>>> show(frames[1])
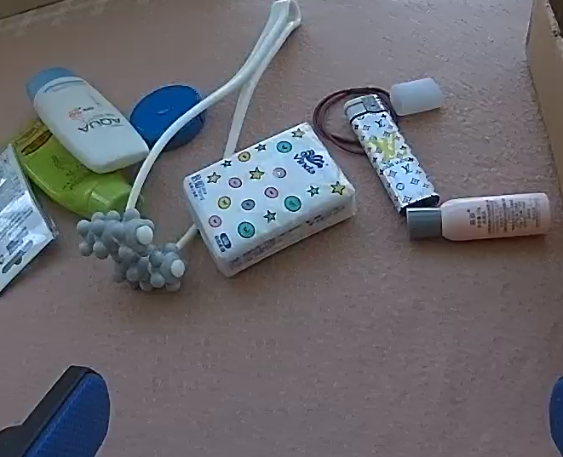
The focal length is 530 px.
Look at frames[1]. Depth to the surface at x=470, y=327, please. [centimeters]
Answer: 22.5
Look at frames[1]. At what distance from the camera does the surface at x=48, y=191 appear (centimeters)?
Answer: 30.6
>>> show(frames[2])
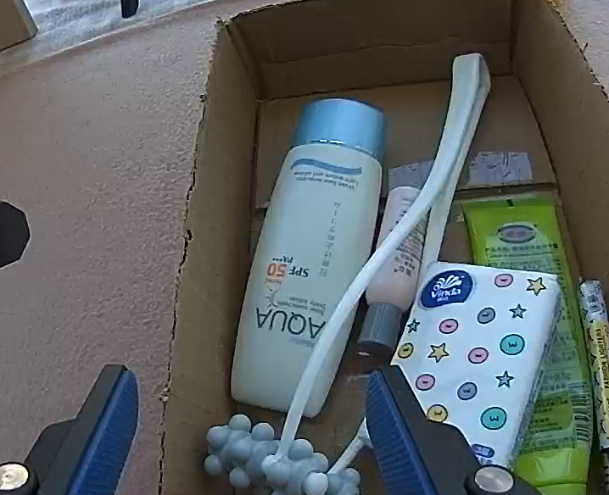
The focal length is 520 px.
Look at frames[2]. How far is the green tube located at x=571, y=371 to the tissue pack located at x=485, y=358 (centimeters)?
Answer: 4.6
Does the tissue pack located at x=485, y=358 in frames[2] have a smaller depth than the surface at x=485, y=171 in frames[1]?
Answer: yes
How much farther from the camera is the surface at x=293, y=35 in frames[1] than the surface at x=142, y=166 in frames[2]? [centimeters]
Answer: 6.4
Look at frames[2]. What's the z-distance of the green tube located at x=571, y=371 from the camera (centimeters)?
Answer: 17.6
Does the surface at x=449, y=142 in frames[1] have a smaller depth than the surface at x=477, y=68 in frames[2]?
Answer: no
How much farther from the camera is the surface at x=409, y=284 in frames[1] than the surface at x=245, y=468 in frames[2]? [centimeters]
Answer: 8.8
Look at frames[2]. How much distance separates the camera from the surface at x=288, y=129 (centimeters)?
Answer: 28.3
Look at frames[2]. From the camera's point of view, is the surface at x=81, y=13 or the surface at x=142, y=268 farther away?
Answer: surface at x=81, y=13
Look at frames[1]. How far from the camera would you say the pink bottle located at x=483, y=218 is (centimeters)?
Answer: 23.5
